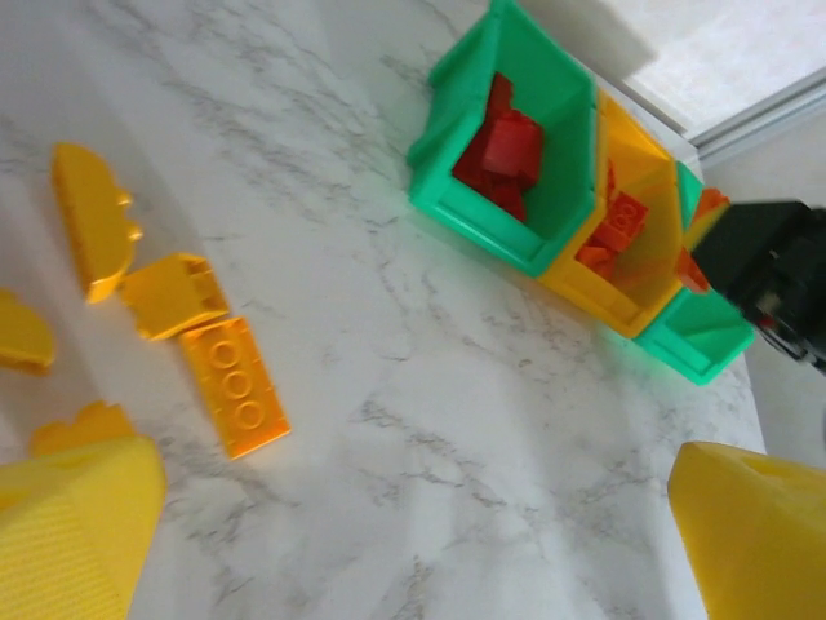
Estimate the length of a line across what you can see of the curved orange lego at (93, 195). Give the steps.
Real size ≈ 6.1 cm
Endpoints: (79, 145), (118, 283)
Size in the image = √((118 - 79)² + (283 - 145)²) = 143 px
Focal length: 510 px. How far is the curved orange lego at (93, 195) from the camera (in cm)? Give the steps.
Depth = focal length · real size / size in the image = 510 · 6.1 / 143 = 21.8 cm
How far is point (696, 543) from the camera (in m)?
0.09
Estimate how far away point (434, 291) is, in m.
0.36
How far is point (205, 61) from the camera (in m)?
0.30
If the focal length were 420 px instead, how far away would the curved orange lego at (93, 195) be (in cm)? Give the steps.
Depth = focal length · real size / size in the image = 420 · 6.1 / 143 = 17.9 cm
